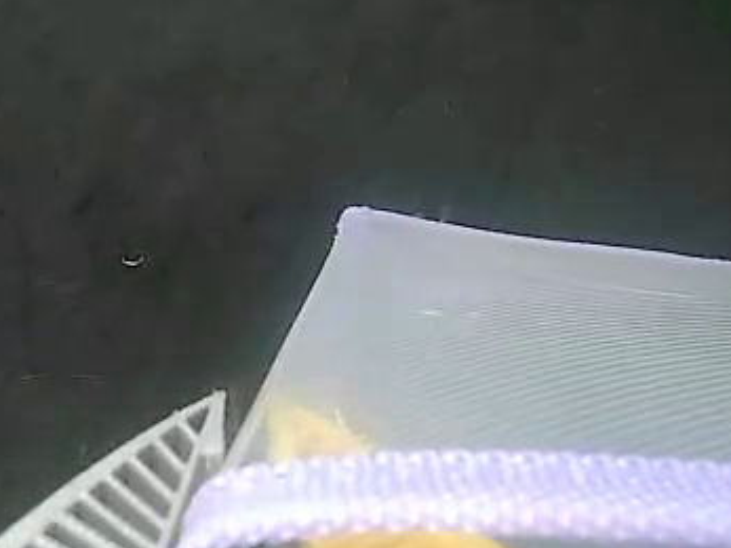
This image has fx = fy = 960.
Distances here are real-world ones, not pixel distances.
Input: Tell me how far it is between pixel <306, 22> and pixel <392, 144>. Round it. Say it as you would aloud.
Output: four centimetres
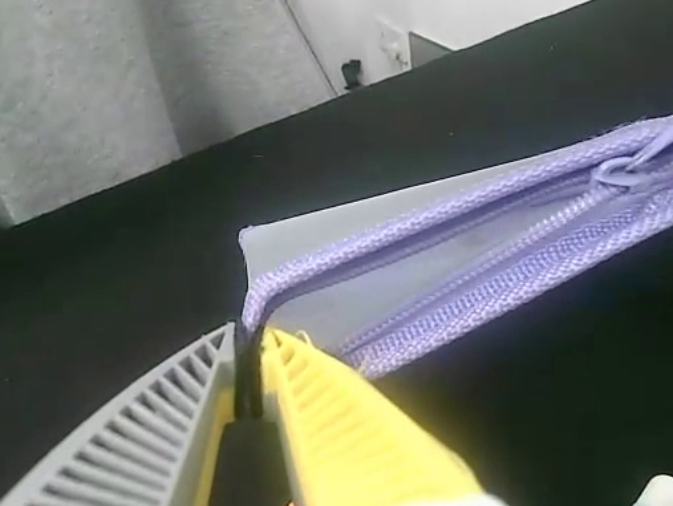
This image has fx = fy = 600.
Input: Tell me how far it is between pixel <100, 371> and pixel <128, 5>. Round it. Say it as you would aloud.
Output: twenty-five centimetres
